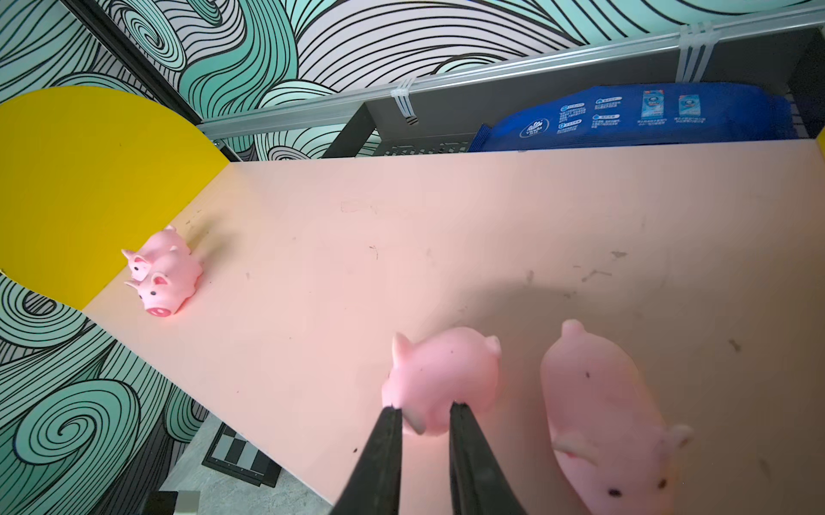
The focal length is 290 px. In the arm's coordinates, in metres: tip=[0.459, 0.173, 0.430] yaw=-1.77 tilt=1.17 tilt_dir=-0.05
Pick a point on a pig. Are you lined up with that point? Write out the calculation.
Pig: pixel (446, 370)
Where the gripper would land if it went straight down: (421, 418)
Offset right in the picture ≈ 0.010 m
Offset up in the picture ≈ 0.012 m
Picture right, in the arm's axes = (cos(yaw), sin(yaw)) = (cos(-1.77), sin(-1.77)) = (-0.198, -0.980)
Picture up, in the arm's axes = (-sin(yaw), cos(yaw)) = (0.980, -0.198)
Move = offset right × picture right + offset up × picture up = 0.010 × (-0.198, -0.980) + 0.012 × (0.980, -0.198) = (0.010, -0.012) m
Goal = tip + move = (0.459, 0.173) + (0.010, -0.012) = (0.469, 0.161) m
Distance to move = √(0.010² + (-0.012)²) = 0.016 m
Lined up (within 0.02 m)? 0.016 < 0.02, so yes
